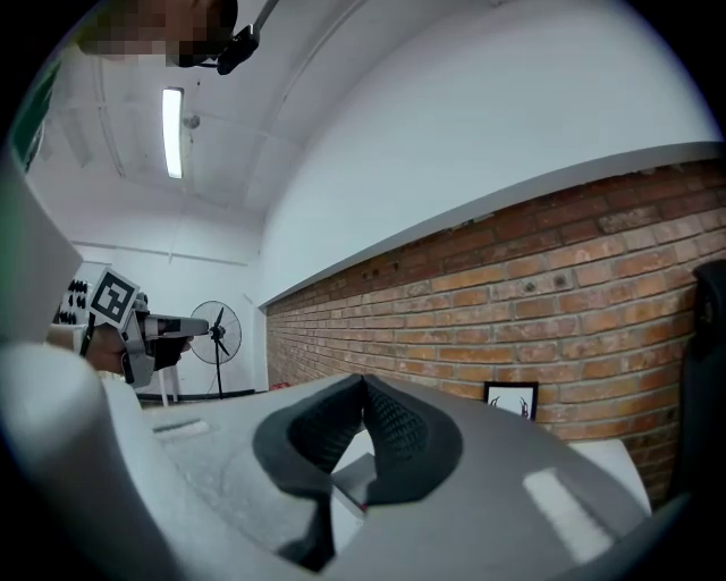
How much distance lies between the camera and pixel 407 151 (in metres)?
0.53

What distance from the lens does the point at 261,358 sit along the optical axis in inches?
94.00

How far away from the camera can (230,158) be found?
5.166 ft

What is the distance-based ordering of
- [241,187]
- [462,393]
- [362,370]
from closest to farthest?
[462,393] < [362,370] < [241,187]

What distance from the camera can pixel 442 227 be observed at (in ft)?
1.67

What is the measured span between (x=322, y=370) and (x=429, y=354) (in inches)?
31.04

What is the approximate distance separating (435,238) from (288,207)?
1.65 metres

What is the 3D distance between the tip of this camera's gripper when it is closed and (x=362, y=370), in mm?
774

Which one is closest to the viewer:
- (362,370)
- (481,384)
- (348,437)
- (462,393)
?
(348,437)

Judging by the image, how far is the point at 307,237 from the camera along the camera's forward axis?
3.596 feet

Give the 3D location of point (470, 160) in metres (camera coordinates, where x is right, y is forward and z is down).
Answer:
(0.296, 0.366, -0.363)

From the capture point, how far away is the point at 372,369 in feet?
2.46

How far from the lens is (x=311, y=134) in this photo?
1512 millimetres

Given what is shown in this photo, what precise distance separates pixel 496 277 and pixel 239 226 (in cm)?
351.8

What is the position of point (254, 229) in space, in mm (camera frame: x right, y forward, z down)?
(-1988, 2696, -1089)

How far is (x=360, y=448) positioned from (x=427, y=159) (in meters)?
1.09

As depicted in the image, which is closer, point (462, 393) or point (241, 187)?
point (462, 393)

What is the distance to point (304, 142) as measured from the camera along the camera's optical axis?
62.69 inches

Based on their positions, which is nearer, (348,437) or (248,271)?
(348,437)

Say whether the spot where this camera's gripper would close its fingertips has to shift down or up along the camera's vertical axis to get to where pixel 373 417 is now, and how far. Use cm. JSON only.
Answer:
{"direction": "down", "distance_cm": 2.4}

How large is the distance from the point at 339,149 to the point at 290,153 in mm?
1331

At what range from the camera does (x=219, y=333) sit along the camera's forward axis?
5.642ft

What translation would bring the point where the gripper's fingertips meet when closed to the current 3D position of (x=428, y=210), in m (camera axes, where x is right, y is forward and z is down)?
(0.196, 0.357, -0.289)

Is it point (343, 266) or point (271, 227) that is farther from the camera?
point (271, 227)

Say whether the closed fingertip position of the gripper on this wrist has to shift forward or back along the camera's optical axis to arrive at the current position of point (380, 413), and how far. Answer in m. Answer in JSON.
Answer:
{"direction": "back", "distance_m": 0.023}

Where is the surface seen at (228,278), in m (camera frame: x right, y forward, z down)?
(-2.204, 2.347, -0.184)

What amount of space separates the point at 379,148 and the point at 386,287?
2.132ft
